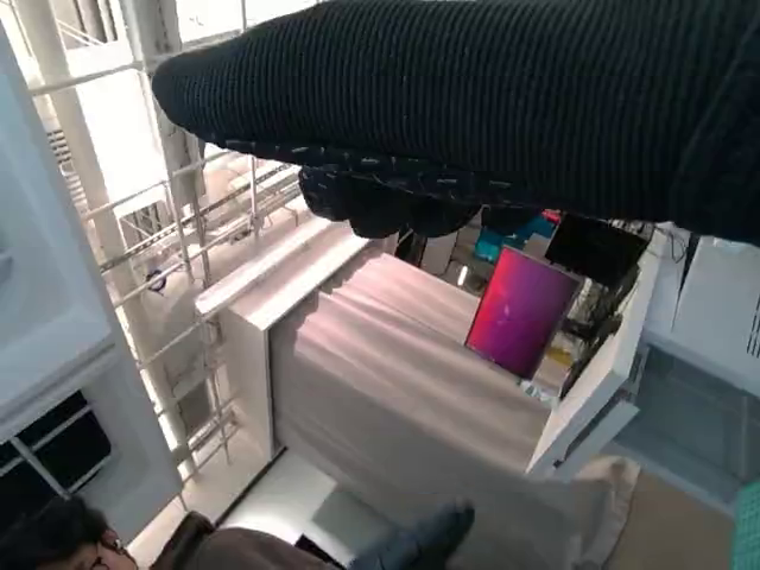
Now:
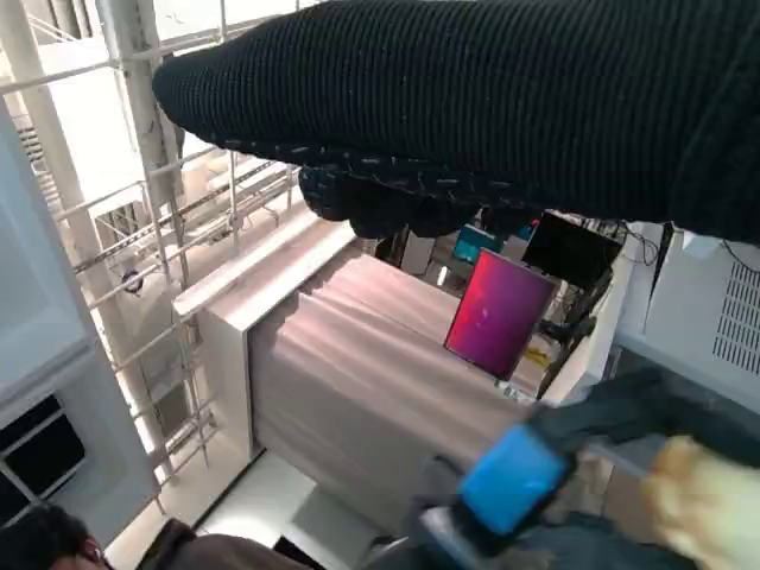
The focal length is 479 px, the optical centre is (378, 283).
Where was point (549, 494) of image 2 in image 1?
moved
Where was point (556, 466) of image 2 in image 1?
moved
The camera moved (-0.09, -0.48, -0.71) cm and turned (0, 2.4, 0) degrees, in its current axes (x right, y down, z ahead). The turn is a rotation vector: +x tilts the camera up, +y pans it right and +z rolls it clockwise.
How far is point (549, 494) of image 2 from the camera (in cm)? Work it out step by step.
In image 1: it moved, so can't triangulate
Depth by eye ~ 24.5 cm
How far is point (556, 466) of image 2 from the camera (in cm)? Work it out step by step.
In image 1: it moved, so can't triangulate
Depth by eye ~ 23.7 cm
